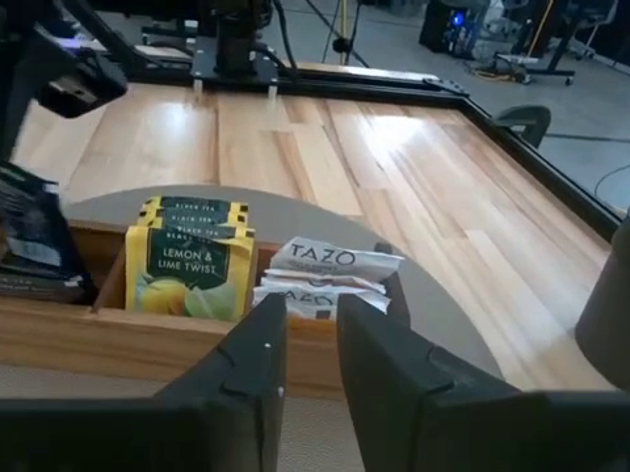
Depth-wise, the point at 274,412 or the long wooden tray at 122,344: which comes first?
a. the point at 274,412 b. the long wooden tray at 122,344
=> a.
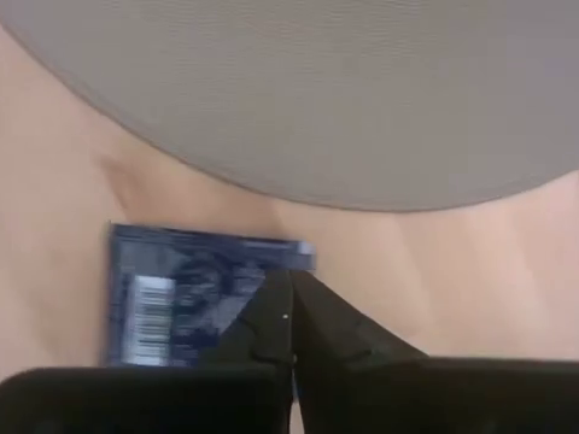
Depth-wise, the point at 549,223 or the navy sachet at 186,295: which comes first?
a. the point at 549,223 b. the navy sachet at 186,295
=> b.
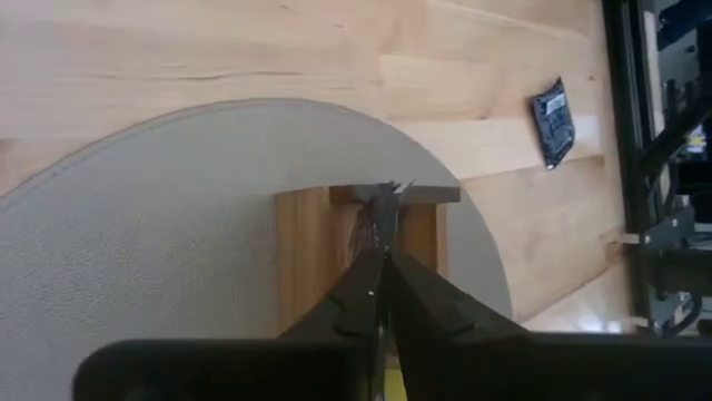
Depth-wise, the point at 628,307 or the point at 245,319: which comes first?
a. the point at 628,307 b. the point at 245,319
=> b.
